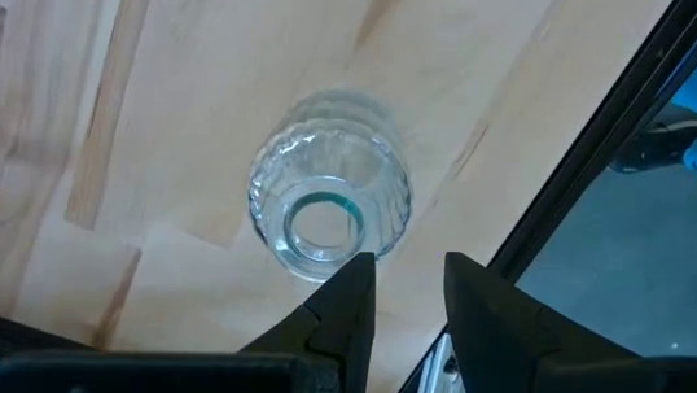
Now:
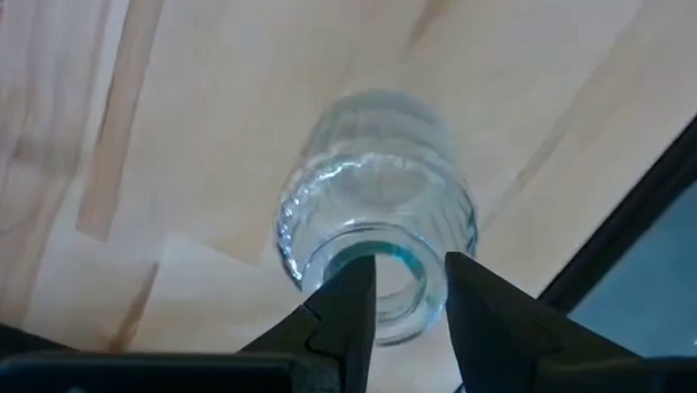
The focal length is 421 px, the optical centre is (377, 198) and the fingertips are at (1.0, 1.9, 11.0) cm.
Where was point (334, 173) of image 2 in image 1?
[292, 147]
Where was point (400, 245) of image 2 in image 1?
[346, 196]
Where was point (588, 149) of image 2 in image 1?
[510, 139]
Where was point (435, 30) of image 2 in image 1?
[376, 38]
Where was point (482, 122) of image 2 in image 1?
[419, 117]
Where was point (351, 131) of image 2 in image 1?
[305, 115]
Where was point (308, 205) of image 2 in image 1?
[272, 174]
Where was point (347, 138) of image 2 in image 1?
[301, 121]
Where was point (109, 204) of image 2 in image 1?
[96, 196]
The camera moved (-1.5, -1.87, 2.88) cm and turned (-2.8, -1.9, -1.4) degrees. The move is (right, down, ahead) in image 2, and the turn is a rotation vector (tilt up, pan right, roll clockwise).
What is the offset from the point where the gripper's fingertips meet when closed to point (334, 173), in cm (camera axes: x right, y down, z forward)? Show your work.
In image 1: (292, 147)
Lens distortion: small
Without the rotation = (292, 147) rotated by (2.8, 1.9, 1.4) degrees = (307, 124)
Parallax in y = 124 - 173 = -49 px
Pixels from centre = 124 - 198 = -74 px
Depth = (focal length · move down - pixels from centre · move ahead) / parallax = (421 · (-1.87) - (-74) · 2.88) / (-49) = (-787.27 - (-213.12)) / (-49) = -574.15 / (-49) = 11.7 cm
Right of the camera = (x - centre x) · depth / focal length = (334 - 377) · 11.7 / 421 = -1.2 cm
Down from the camera = (y - centre y) · depth / focal length = (173 - 198) · 11.7 / 421 = -0.7 cm
Offset = (right, down, depth) - fingertips = (-1.2, -0.7, 11.7) - (1.0, 1.9, 11.0) = (-2.2, -2.6, 0.7) cm
Between the fingers? no
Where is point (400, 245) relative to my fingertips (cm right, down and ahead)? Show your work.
In image 1: (346, 196)
Lens distortion: small
Without the rotation = (346, 196) rotated by (2.8, 1.9, 1.4) degrees = (360, 175)
Parallax in y = 175 - 245 = -70 px
Pixels from centre = 175 - 198 = -23 px
Depth = (focal length · move down - pixels from centre · move ahead) / parallax = (421 · (-1.87) - (-23) · 2.88) / (-70) = (-787.27 - (-66.24)) / (-70) = -721.03 / (-70) = 10.3 cm
Right of the camera = (x - centre x) · depth / focal length = (400 - 377) · 10.3 / 421 = 0.6 cm
Down from the camera = (y - centre y) · depth / focal length = (245 - 198) · 10.3 / 421 = 1.1 cm
Offset = (right, down, depth) - fingertips = (0.6, 1.1, 10.3) - (1.0, 1.9, 11.0) = (-0.4, -0.8, -0.7) cm
Between the fingers? yes
